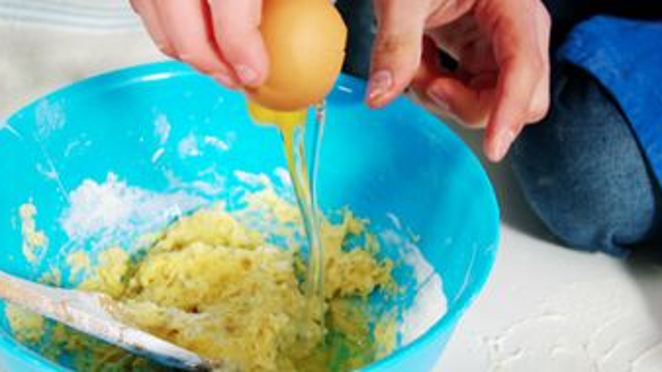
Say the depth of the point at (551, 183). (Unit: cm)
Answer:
95.3
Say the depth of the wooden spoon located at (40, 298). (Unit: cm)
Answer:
75.8
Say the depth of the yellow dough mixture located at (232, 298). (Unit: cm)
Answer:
86.9
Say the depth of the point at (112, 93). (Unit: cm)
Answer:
87.0
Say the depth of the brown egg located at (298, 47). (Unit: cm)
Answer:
71.7
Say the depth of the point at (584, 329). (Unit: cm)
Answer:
91.1
